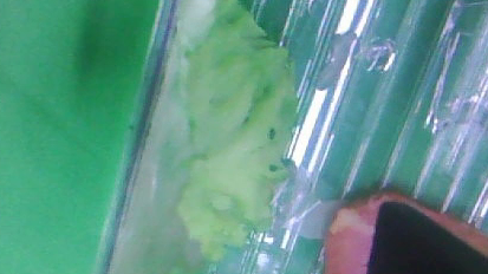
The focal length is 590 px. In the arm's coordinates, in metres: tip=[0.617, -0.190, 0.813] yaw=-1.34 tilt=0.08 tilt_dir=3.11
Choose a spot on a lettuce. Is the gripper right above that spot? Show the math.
Lettuce: pixel (231, 136)
Where the gripper would land: (171, 99)
Error right in the image ≈ 0.017 m
Error up in the image ≈ -0.005 m
Image right, in the arm's axes = (cos(yaw), sin(yaw)) = (cos(-1.34), sin(-1.34)) = (0.229, -0.973)
Image up, in the arm's axes = (-sin(yaw), cos(yaw)) = (0.973, 0.229)
Move = error right × image right + error up × image up = 0.017 × (0.229, -0.973) + (-0.005) × (0.973, 0.229) = (-0.001, -0.018) m
New position = tip + move = (0.617, -0.190) + (-0.001, -0.018) = (0.616, -0.208) m
Distance to move = √((-0.001)² + (-0.018)²) = 0.018 m
Lined up (within 0.02 m)? 0.018 < 0.02, so yes
